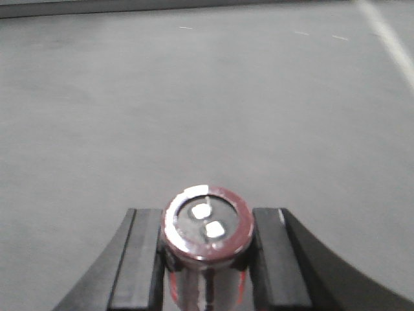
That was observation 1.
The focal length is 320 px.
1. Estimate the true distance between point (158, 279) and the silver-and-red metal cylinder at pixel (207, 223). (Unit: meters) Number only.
0.023
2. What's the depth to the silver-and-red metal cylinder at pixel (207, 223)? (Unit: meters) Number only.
0.099
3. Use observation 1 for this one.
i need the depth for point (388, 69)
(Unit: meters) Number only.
0.705
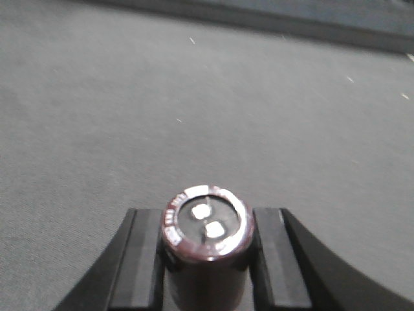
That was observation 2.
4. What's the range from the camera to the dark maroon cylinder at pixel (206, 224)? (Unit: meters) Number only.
0.101
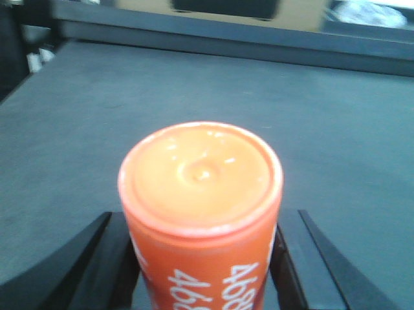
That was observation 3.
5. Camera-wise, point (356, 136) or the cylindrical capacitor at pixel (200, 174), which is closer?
cylindrical capacitor at pixel (200, 174)
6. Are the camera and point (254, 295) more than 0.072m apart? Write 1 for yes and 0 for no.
1
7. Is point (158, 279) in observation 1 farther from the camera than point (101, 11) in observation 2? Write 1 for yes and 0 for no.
0
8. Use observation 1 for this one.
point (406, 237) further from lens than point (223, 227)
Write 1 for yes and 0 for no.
1
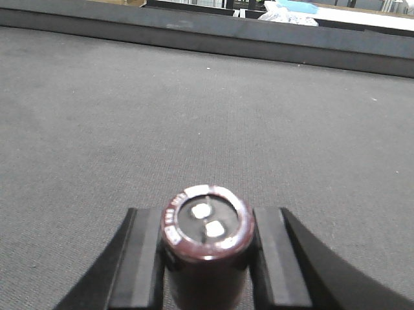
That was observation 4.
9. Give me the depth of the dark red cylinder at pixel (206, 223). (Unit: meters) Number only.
0.101
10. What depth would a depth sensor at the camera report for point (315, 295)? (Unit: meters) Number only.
0.075
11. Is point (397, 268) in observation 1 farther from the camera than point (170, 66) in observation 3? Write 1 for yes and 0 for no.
0
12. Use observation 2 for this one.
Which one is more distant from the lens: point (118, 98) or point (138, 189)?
point (118, 98)
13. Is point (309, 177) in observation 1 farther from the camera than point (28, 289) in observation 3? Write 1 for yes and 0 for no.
1
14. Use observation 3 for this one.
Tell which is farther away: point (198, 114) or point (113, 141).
point (198, 114)
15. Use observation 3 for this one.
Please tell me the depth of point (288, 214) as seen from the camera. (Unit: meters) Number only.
0.108
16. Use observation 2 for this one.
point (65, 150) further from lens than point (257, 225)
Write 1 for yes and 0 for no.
1
